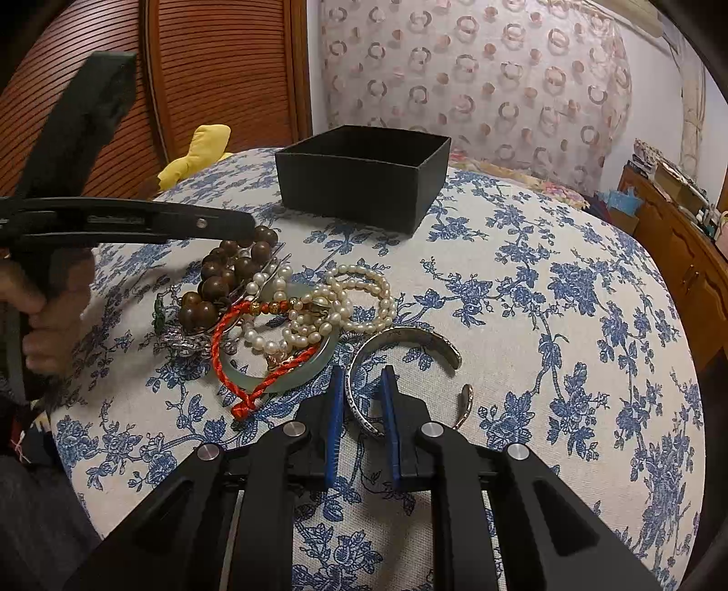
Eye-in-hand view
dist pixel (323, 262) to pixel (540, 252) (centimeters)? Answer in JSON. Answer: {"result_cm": 18.0}
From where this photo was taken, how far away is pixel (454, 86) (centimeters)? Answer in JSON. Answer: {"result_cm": 140.4}
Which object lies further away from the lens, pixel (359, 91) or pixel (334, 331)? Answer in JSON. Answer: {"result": "pixel (359, 91)"}
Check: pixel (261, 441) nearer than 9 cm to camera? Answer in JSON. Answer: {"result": true}
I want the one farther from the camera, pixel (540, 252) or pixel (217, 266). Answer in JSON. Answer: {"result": "pixel (540, 252)"}
